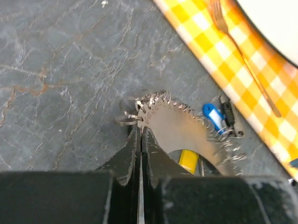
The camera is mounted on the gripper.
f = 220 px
Order pixel 110,56 and pixel 260,94 by distance to the camera: which is closest?
A. pixel 110,56
B. pixel 260,94
A

How distant is pixel 110,56 from the checked cloth at 186,16?
A. 4 centimetres
B. 13 centimetres
C. 6 centimetres
D. 9 centimetres
B

How much depth separates pixel 16,6 from pixel 213,33?
A. 5 centimetres
B. 10 centimetres
B

The checked cloth at 186,16 closer than pixel 43,22?
A. Yes
B. No
B

I'd like the distance from the camera to the blue key at 213,117.
A. 29 centimetres
B. 53 centimetres
C. 100 centimetres
A

Estimate the distance between the camera and pixel 122,61.
A. 8 centimetres
B. 26 centimetres
C. 47 centimetres
D. 14 centimetres
B

Tell me how far into the scene pixel 121,93 sits, measured from the camera.
A. 25 centimetres
B. 14 centimetres
A

Roughly how far is the blue key at 213,117 from pixel 260,94 in the actual scene?
A. 10 centimetres
B. 14 centimetres
C. 20 centimetres
A

